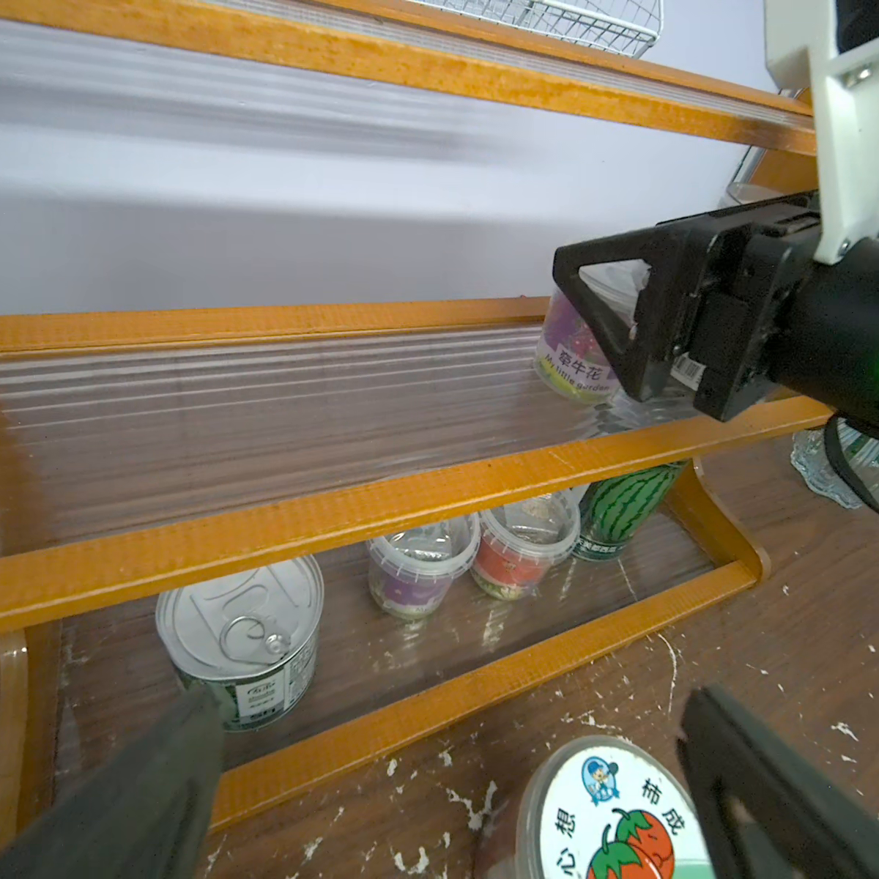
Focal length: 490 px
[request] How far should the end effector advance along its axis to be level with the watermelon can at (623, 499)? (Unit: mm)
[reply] 219 millimetres.
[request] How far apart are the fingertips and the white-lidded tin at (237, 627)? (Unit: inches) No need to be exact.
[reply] 7 inches.
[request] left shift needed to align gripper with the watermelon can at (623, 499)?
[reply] Nope.
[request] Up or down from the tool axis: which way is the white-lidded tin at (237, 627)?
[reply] Down.
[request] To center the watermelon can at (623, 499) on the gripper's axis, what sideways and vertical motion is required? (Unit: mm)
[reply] Right 121 millimetres / down 101 millimetres.
